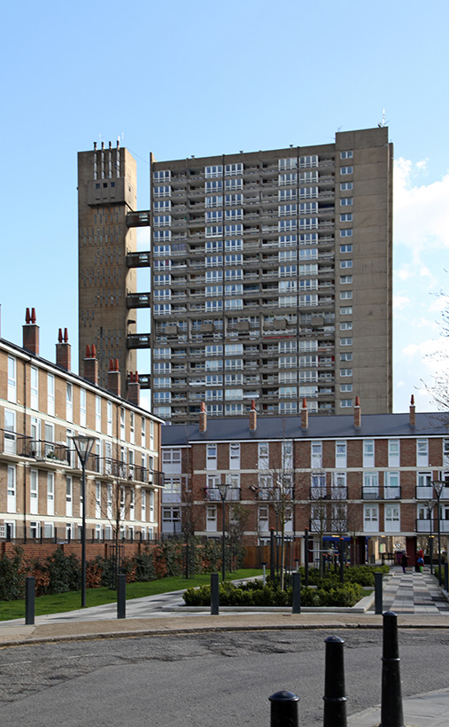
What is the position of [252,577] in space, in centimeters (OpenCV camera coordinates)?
(151, 1137, 4516)

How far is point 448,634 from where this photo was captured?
17688 millimetres

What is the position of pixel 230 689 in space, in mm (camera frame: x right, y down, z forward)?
(80, 4201, 10961)

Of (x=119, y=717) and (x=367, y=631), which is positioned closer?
(x=119, y=717)

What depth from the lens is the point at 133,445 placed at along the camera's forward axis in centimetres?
5912

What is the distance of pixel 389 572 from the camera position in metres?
53.3

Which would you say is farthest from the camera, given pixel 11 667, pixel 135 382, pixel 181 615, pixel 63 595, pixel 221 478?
pixel 221 478

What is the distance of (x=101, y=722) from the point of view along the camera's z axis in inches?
358

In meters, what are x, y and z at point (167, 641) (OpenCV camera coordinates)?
(-1.07, 5.26, 16.08)

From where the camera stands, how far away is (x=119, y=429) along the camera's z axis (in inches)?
2196

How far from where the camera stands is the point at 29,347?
4438 centimetres

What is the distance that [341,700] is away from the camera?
6562 mm

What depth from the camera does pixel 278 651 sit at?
48.4 ft

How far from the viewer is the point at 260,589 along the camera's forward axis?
23.7 meters

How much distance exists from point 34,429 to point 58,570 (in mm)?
11592

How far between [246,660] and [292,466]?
5921cm

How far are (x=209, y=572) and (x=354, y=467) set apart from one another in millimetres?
24810

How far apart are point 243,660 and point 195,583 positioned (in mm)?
25864

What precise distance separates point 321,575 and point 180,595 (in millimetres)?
5502

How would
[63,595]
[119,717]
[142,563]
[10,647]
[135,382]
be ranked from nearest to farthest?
[119,717] → [10,647] → [63,595] → [142,563] → [135,382]

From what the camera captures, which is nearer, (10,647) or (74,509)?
(10,647)

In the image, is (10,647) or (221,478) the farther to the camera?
(221,478)

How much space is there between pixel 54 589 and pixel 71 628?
15.6m
